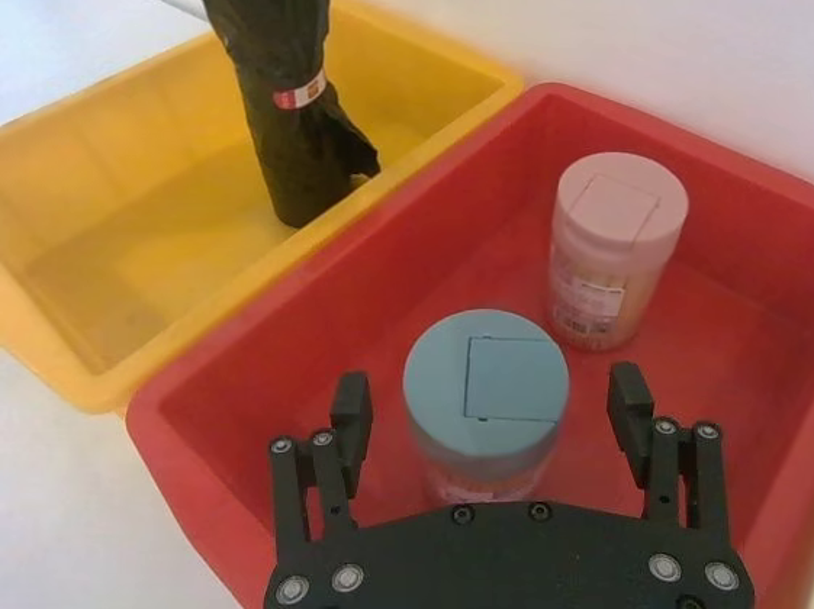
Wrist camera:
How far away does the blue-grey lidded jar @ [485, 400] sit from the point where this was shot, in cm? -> ~16.3 centimetres
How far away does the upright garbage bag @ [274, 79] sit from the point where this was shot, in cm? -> ~24.3 centimetres
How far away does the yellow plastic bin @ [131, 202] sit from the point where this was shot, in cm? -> ~33.4 centimetres
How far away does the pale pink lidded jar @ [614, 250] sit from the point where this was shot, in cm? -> ~20.9 centimetres
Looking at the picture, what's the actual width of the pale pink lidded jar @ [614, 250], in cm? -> ~4.6 centimetres
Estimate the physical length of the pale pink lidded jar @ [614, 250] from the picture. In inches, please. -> ~3.4 inches
